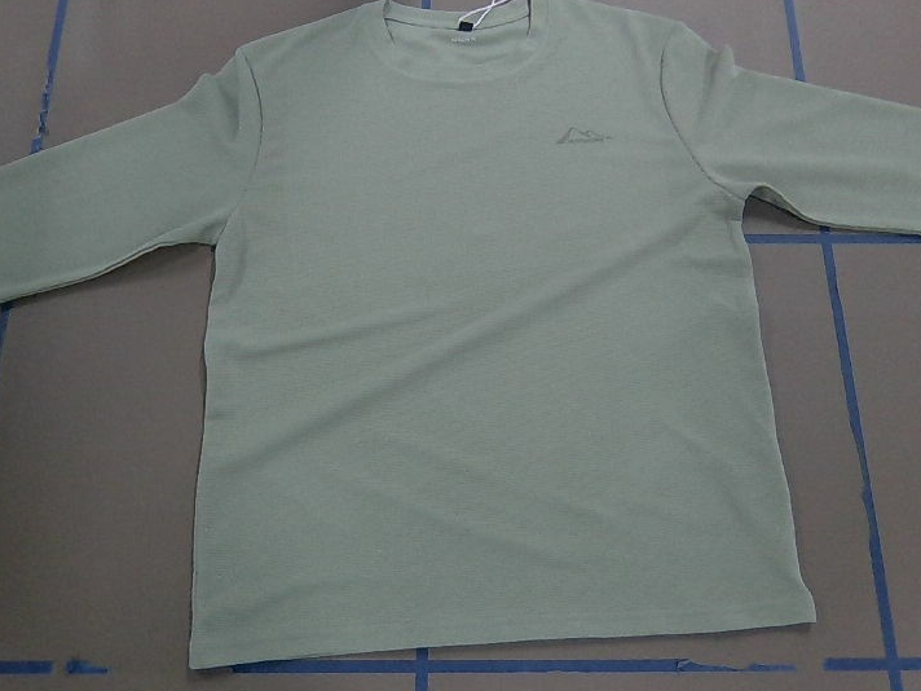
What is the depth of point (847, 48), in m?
0.986
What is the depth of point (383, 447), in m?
0.823
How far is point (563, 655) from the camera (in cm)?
76.1
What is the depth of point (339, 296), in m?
0.877
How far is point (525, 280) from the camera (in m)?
0.884
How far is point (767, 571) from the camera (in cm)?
78.5
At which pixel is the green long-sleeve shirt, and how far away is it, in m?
(485, 370), 0.854 m
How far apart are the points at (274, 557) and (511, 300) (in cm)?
32.2
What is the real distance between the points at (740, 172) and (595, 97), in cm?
17.1
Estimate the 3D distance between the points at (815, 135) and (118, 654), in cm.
83.4
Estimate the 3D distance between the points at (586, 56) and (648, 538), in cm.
51.6
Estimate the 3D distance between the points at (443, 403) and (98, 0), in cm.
59.2
